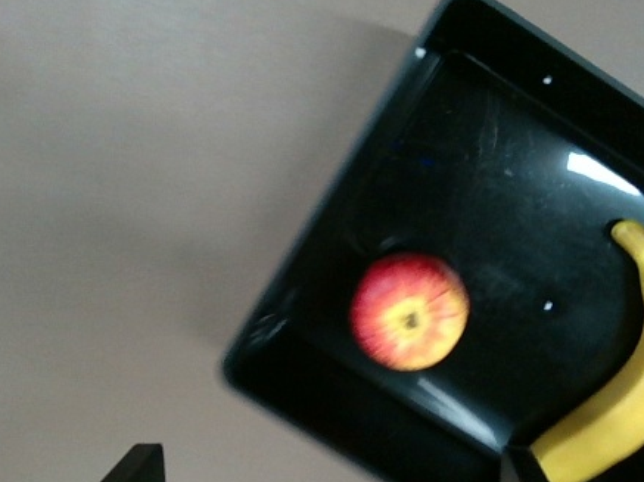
### Pixel (78, 413) vs pixel (612, 171): is the first one nearer the camera? Reply YES or NO.
NO

### Tell me how far into the scene pixel (276, 112) sits, measured from the camera. In millimetres, please. Leave out the unit.
389

### Depth to pixel (395, 128), please. In millimetres, please. Leave out the unit.
374

### depth of pixel (497, 260)
In millimetres, please. Leave out the unit.
378

### the depth at pixel (201, 196)? In millimetres, please. Leave out the unit.
408

### How far back from the lens is pixel (248, 56)? In millimetres, please. Leave out the unit.
386

### How far does pixel (497, 260) sit from pixel (276, 112)? In millimetres, please. Leave out the unit.
178

